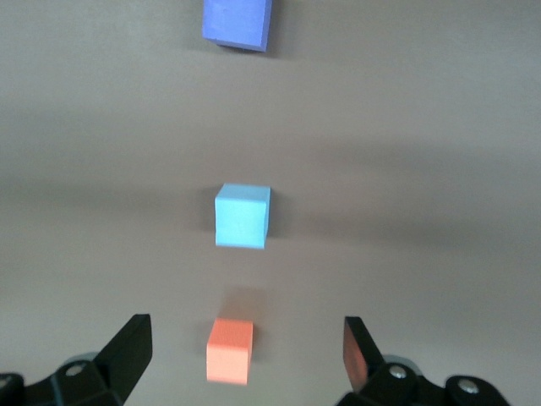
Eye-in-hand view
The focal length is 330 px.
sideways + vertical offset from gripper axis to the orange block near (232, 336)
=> Go 1.8 inches to the left and 6.8 inches down.
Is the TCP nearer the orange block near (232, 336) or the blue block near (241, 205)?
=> It's the blue block.
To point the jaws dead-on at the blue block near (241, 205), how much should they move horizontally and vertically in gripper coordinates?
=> Aligning the claw with the blue block near (241, 205) in the end effector's frame takes 0.9 inches to the left and 1.3 inches up.
